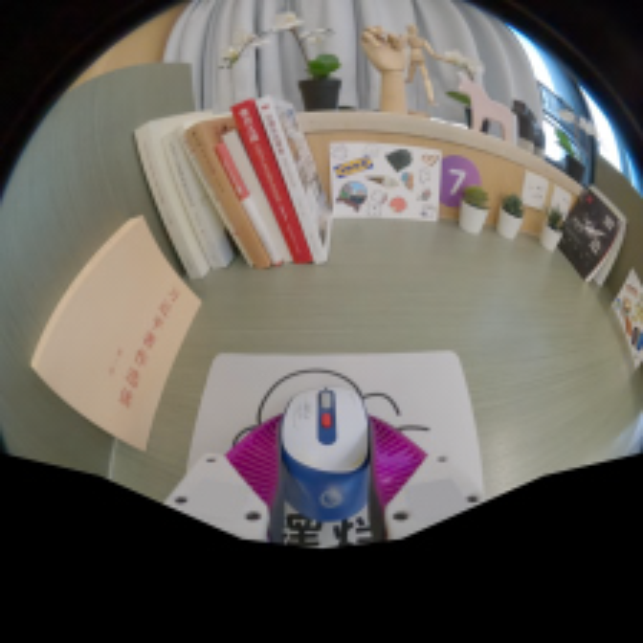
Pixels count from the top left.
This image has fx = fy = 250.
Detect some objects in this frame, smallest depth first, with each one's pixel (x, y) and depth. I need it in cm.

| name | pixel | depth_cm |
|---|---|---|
| red book | [248, 121] | 20.3 |
| brown book | [202, 139] | 20.7 |
| white mouse pad | [429, 388] | 21.4 |
| white book | [294, 156] | 26.1 |
| white book | [179, 219] | 28.4 |
| white book | [256, 205] | 28.6 |
| white book | [208, 225] | 31.0 |
| small potted succulent | [475, 199] | 36.5 |
| small potted succulent | [509, 225] | 37.8 |
| white sticker sheet | [391, 182] | 39.9 |

